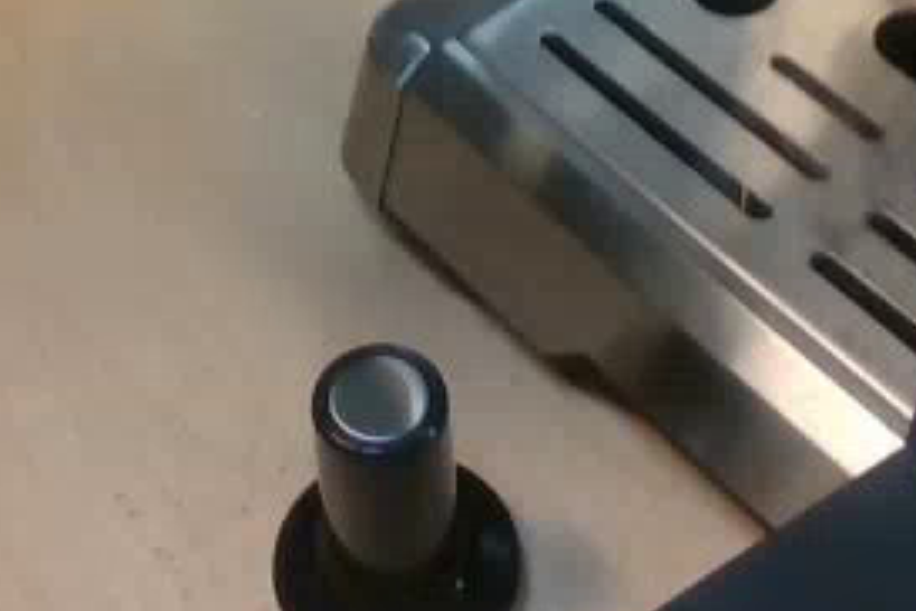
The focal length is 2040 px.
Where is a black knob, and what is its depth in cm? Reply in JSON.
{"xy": [397, 558], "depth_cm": 38.9}
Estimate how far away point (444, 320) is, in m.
0.460
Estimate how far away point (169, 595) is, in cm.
42.1
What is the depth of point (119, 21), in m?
0.533
